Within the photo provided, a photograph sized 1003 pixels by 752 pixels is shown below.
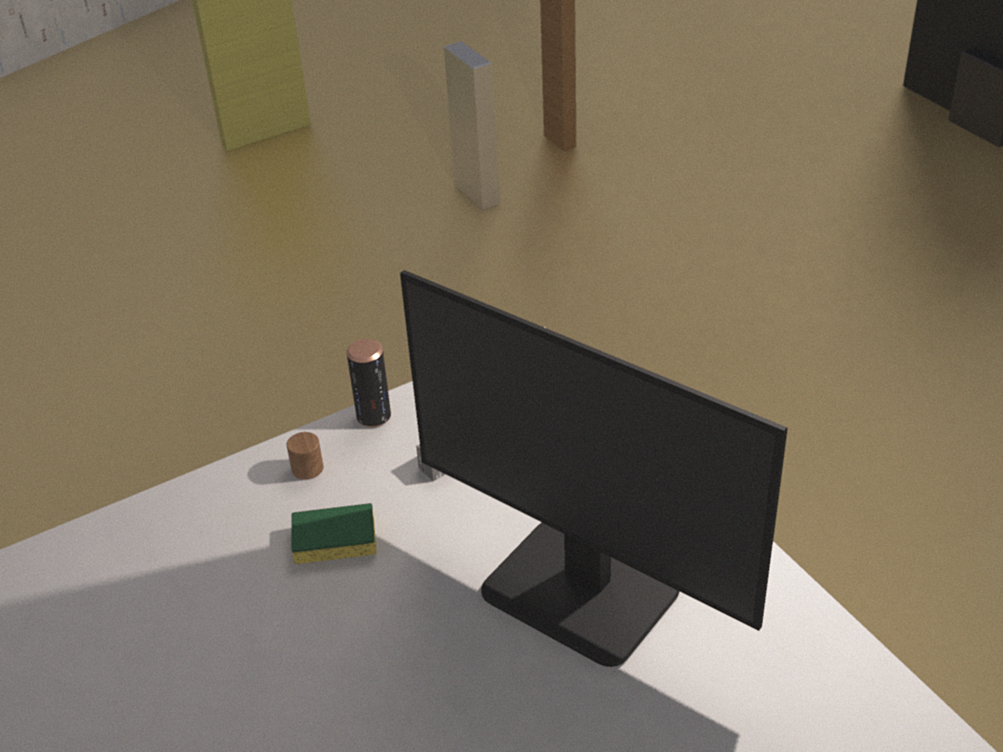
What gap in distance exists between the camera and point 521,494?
1.651m

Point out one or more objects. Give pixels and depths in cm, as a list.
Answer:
- monitor (593,474): 153.7 cm
- cylinder (305,455): 185.1 cm

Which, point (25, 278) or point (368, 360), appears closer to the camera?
point (368, 360)

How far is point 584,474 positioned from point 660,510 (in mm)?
105

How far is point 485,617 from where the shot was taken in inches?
65.80

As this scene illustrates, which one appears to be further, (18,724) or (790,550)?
(790,550)

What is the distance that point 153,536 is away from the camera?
71.23 inches

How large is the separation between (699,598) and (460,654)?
1.011ft

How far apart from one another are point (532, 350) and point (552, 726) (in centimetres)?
44.7

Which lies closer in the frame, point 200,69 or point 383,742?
point 383,742

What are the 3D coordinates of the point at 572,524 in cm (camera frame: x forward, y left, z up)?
(161.9, -8.8, -18.4)

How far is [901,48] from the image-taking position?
4622mm

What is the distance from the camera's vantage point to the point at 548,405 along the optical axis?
1518 mm

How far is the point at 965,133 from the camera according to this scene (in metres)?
4.154

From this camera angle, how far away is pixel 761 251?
3.700m

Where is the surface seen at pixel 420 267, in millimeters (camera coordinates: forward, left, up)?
(3715, 232, 308)

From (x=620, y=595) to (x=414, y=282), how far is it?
48.7 centimetres

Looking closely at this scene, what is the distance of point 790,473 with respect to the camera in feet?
9.881
